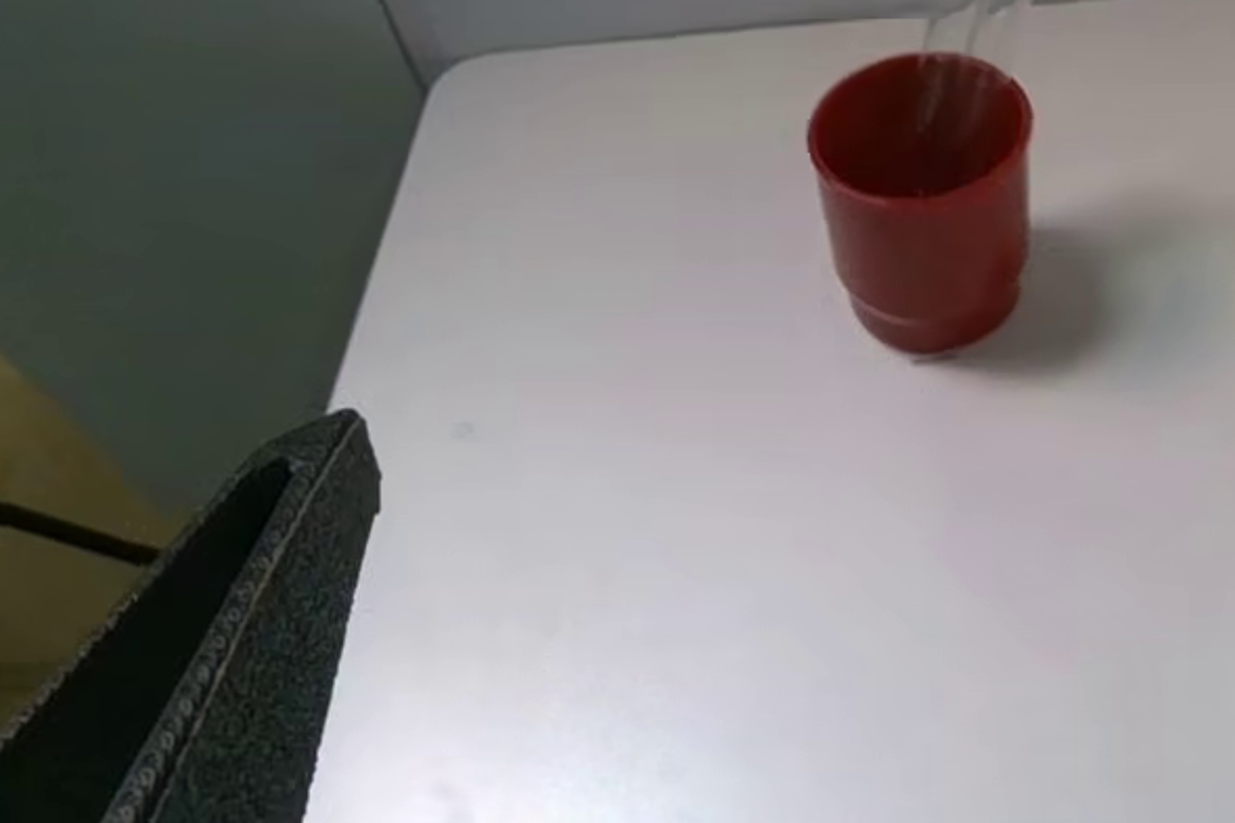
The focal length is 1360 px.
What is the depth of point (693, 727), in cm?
47.1
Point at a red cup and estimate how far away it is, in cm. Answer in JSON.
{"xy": [926, 214], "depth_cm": 46.9}
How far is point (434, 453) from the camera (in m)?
0.560
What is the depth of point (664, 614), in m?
0.498
